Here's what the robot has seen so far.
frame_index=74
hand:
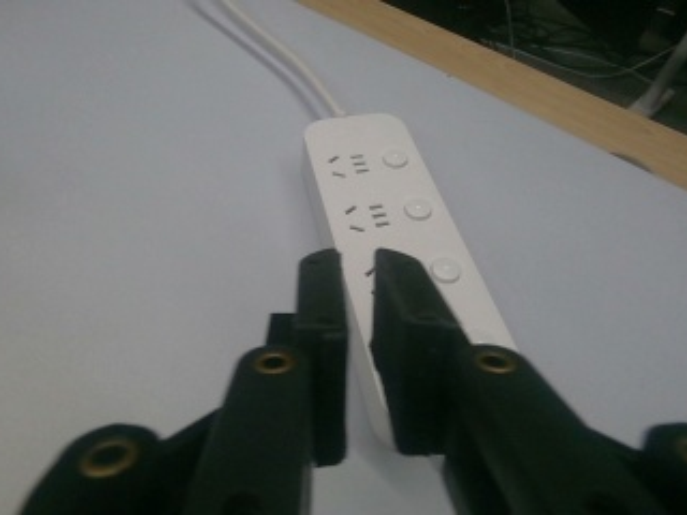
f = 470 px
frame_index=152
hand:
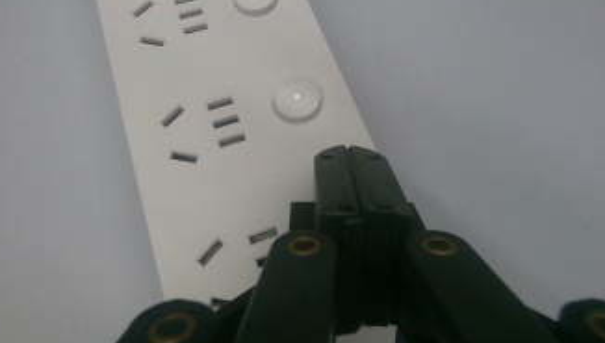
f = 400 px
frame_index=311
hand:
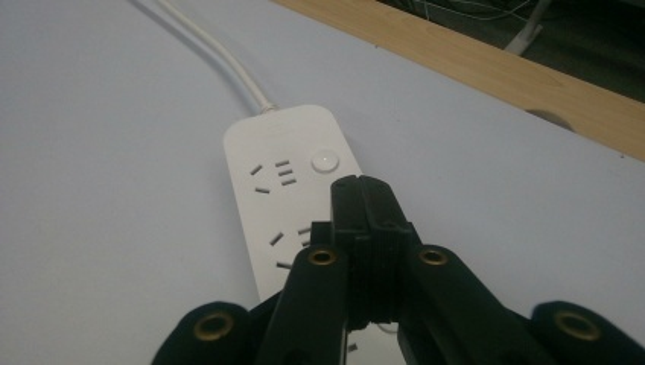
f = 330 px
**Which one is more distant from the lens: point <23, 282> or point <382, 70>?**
point <382, 70>

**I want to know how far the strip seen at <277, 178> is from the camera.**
6.8 in

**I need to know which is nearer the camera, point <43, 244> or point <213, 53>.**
point <43, 244>

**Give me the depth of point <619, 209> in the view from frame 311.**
8.0 in

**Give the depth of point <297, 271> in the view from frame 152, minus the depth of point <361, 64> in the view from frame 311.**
-8.3 in

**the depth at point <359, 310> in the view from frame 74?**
8.6 in

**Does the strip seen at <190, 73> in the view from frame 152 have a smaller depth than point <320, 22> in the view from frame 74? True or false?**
true

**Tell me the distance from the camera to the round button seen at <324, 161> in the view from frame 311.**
7.0 in

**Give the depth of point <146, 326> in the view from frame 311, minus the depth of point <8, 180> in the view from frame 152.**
0.8 in

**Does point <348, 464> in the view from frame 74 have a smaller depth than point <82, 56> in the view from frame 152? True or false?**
false

